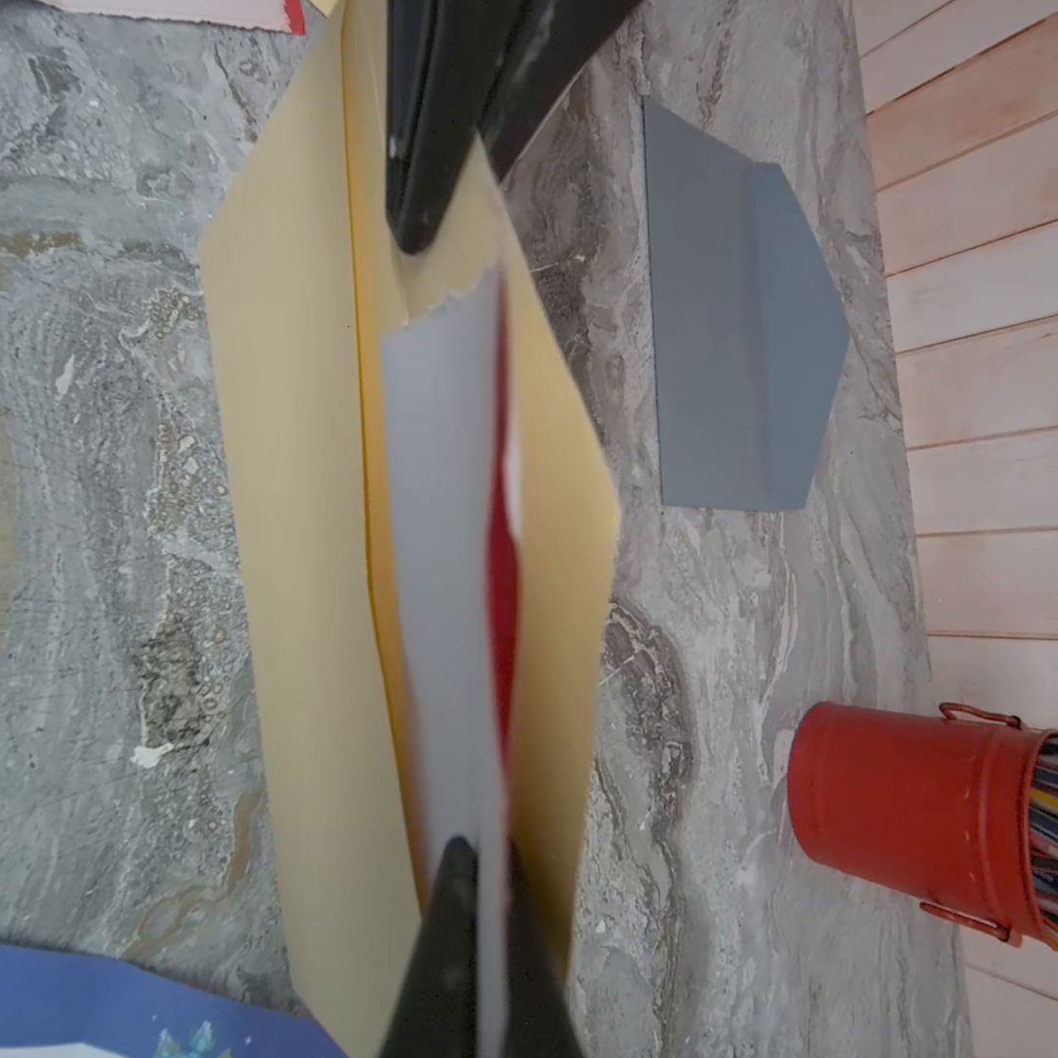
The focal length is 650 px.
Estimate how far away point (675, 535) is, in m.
0.359
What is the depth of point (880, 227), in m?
0.569
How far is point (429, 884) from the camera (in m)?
0.115
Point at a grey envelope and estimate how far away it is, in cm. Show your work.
Pixel: (750, 339)
Opposite edges: (742, 153), (758, 509)
Span in pixels = √((758 - 742)² + (509 - 153)²) = 356 px
Actual span ≈ 22.4 cm
Depth = focal length · actual span / span in pixels = 650 · 22.4 / 356 = 40.9 cm
